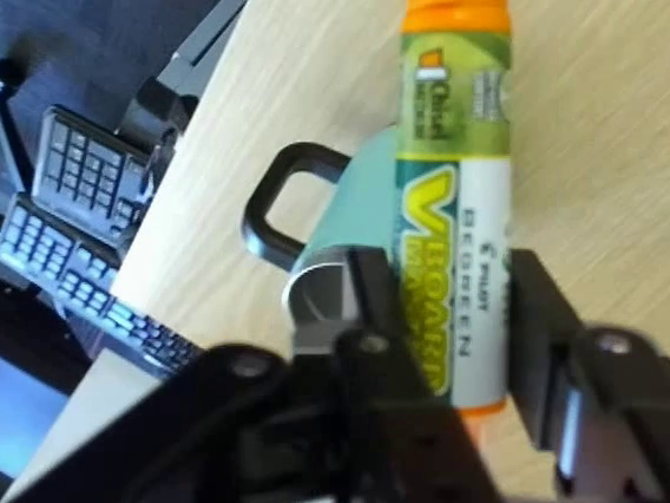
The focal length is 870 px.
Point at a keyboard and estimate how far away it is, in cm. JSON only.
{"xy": [48, 252], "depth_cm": 94.9}
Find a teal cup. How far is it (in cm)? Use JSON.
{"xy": [353, 224], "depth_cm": 41.2}
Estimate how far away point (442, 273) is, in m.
0.148
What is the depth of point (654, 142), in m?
0.415
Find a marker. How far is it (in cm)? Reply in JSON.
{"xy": [458, 24], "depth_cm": 14.7}
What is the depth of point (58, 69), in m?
1.647
